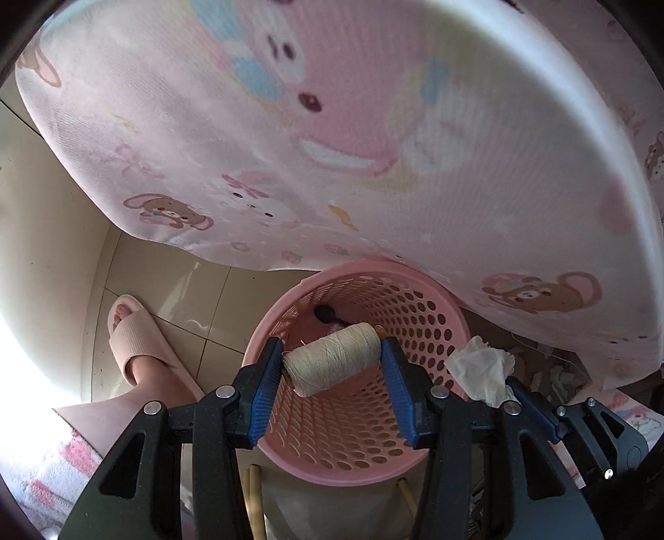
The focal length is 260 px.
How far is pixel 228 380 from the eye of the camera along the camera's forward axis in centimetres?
39.9

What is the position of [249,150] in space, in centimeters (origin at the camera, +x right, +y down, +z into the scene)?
(-2.8, -4.4, 7.7)

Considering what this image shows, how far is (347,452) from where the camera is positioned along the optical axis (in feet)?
0.84

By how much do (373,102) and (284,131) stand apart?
0.03 m

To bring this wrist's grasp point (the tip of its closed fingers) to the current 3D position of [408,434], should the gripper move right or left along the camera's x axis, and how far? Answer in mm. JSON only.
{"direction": "right", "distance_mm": 25}

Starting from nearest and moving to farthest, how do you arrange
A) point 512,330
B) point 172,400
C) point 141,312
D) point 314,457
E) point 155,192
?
point 155,192 → point 512,330 → point 314,457 → point 172,400 → point 141,312

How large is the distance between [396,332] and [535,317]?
262 mm

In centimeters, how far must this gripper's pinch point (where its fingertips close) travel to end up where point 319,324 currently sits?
29.5

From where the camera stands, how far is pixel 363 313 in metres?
0.43

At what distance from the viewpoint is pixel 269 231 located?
0.731ft

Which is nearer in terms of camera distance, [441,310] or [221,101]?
[221,101]

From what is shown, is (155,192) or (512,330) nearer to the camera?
(155,192)

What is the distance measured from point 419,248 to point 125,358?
43.5cm

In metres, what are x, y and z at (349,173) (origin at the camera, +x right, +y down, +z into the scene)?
(0.006, -0.031, 0.071)

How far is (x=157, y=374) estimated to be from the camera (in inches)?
12.08

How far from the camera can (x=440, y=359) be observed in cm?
28.6

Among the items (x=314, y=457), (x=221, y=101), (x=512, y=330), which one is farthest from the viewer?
(x=314, y=457)

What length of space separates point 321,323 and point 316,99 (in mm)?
397

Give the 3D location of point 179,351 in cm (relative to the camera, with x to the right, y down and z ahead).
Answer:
(-26.9, 13.2, 38.5)

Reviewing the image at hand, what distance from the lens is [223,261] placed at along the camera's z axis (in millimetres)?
307

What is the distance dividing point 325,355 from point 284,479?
18.37 inches

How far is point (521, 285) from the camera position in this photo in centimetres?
9.4

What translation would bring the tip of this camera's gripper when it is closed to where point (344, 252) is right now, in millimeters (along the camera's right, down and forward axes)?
(14, -59, 112)

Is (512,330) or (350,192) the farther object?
(512,330)

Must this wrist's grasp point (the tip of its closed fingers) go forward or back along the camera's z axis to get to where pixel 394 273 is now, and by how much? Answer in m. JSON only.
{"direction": "forward", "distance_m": 0.103}

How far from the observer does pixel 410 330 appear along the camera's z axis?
341mm

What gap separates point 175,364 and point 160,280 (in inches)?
5.97
